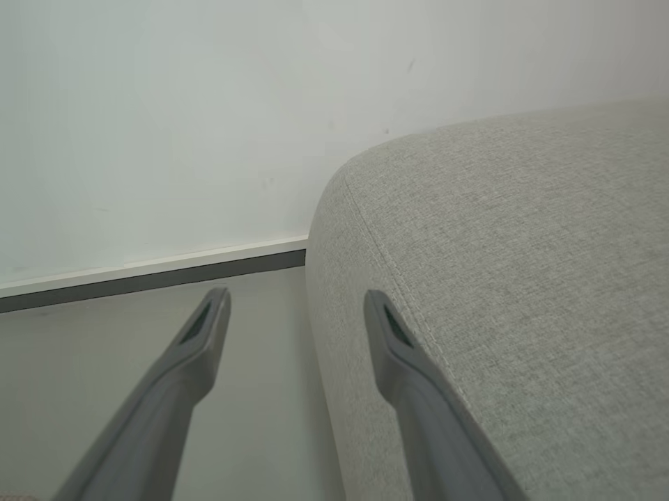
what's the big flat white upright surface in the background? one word wall
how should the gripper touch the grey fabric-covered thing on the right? press on it gently and avoid dragging the fingertips so the fabric doesn't snag.
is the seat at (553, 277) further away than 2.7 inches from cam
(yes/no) Yes
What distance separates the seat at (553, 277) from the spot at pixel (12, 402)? Around 27.3 inches
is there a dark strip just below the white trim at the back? yes, there is
